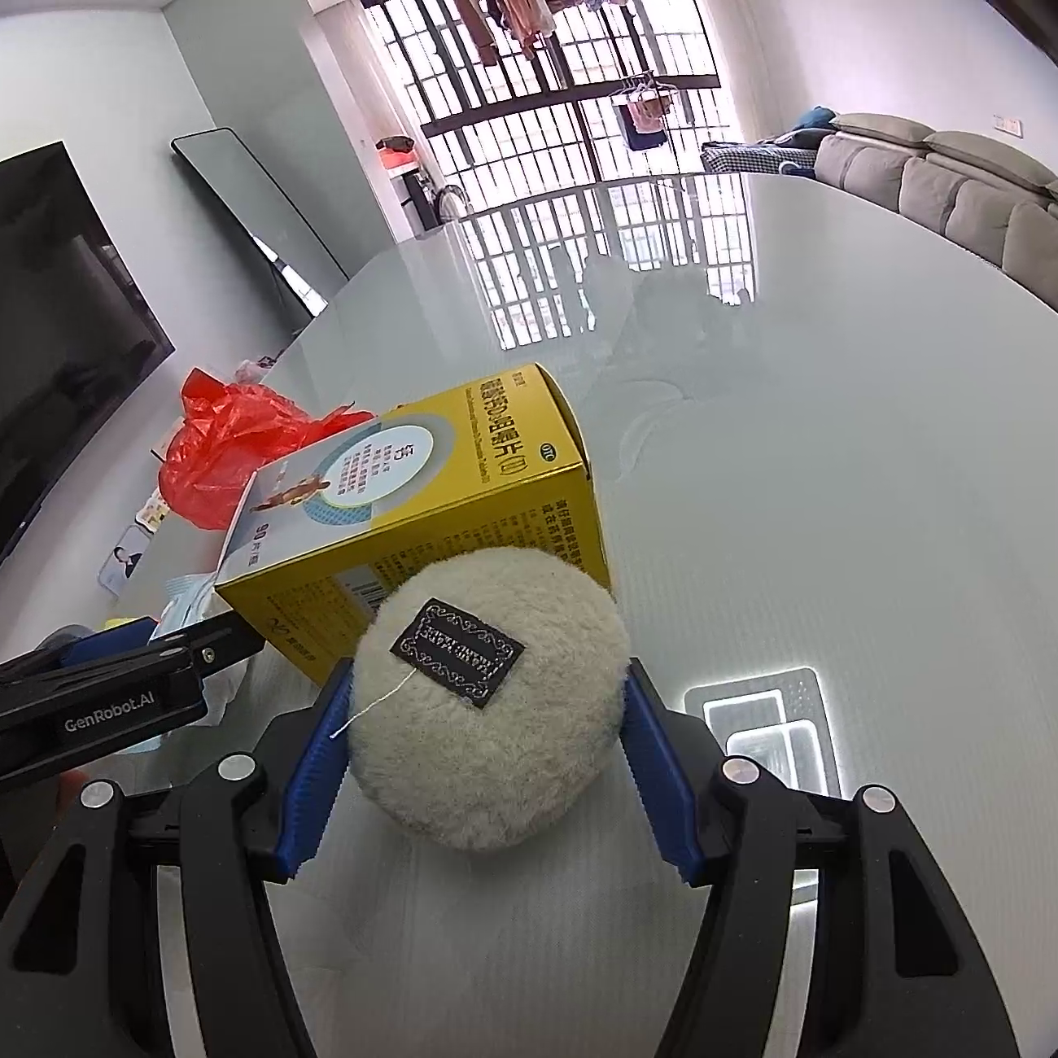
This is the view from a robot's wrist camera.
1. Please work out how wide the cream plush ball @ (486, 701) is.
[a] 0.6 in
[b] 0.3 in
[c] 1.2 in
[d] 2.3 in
[d]
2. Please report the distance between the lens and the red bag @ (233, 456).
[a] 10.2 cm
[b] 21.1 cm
[b]
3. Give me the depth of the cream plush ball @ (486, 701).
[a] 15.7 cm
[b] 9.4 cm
[b]
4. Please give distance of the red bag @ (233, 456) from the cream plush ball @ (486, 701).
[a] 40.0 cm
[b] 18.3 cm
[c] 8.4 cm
[b]
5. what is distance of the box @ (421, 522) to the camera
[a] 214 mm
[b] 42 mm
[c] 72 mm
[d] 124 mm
[d]
